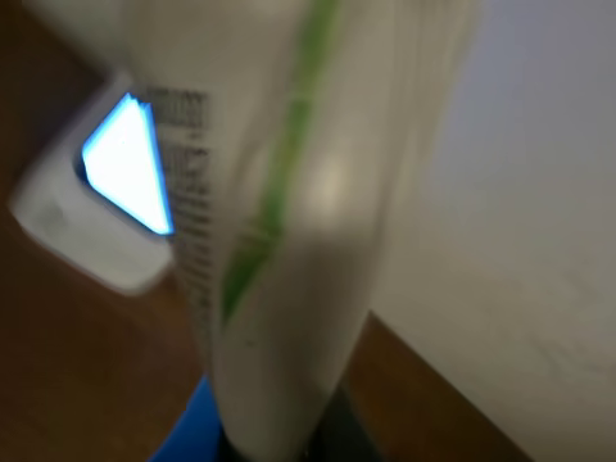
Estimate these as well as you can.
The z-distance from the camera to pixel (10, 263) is 22.9 cm.
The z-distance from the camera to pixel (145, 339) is 27.6 cm.
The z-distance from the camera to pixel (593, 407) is 41.5 cm.
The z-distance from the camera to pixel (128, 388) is 26.1 cm.
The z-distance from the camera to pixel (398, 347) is 46.4 cm.
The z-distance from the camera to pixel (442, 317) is 39.8 cm.
